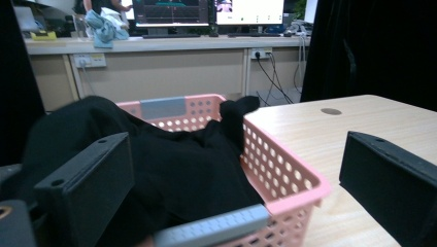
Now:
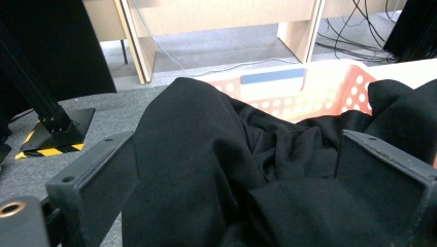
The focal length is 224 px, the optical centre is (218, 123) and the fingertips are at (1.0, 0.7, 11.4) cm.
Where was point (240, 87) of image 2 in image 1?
[141, 111]
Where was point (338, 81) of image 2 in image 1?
[209, 108]
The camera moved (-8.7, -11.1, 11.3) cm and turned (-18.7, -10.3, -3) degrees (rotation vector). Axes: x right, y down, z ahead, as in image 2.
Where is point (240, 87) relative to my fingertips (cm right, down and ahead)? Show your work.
Match in image 1: (141, 111)
Lens distortion: small
Corrected for the turn = (141, 111) rotated by (18.7, 10.3, 3) degrees = (183, 33)
Shift in x = 183 − 240 = -57 px
Pixels from centre = 183 − 218 = -35 px
Depth = (focal length × move right − pixels from centre × move ahead) / shift = (224 × (-8.7) − (-35) × 11.3) / (-57) = (-1948.8 − (-395.5)) / (-57) = -1553.3 / (-57) = 27.3 cm
Right of the camera = (x − centre x) × depth / focal length = (240 − 218) × 27.3 / 224 = 2.7 cm
Down from the camera = (y − centre y) × depth / focal length = (87 − 123) × 27.3 / 224 = -4.4 cm
Offset = (right, down, depth) − fingertips = (2.7, -4.4, 27.3) − (1.0, 0.7, 11.4) = (1.7, -5.1, 15.9) cm
Between the fingers? no
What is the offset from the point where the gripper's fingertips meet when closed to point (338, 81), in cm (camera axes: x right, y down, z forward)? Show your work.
Match in image 1: (209, 108)
Lens distortion: small
Corrected for the turn = (209, 108) rotated by (18.7, 10.3, 3) degrees = (254, 30)
Shift in x = 254 − 338 = -84 px
Pixels from centre = 254 − 218 = 36 px
Depth = (focal length × move right − pixels from centre × move ahead) / shift = (224 × (-8.7) − 36 × 11.3) / (-84) = (-1948.8 − 406.8) / (-84) = -2355.6 / (-84) = 28.0 cm
Right of the camera = (x − centre x) × depth / focal length = (338 − 218) × 28.0 / 224 = 15.0 cm
Down from the camera = (y − centre y) × depth / focal length = (81 − 123) × 28.0 / 224 = -5.2 cm
Offset = (right, down, depth) − fingertips = (15.0, -5.2, 28.0) − (1.0, 0.7, 11.4) = (14.0, -5.9, 16.6) cm
Between the fingers? no
